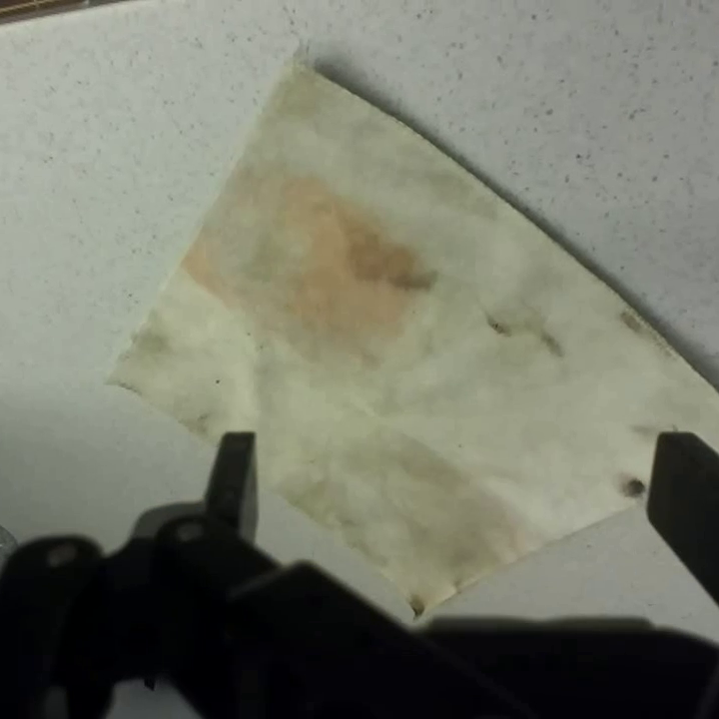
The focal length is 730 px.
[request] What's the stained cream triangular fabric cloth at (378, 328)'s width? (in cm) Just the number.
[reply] 28.4
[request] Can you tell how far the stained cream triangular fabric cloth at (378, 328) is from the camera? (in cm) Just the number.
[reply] 40.6
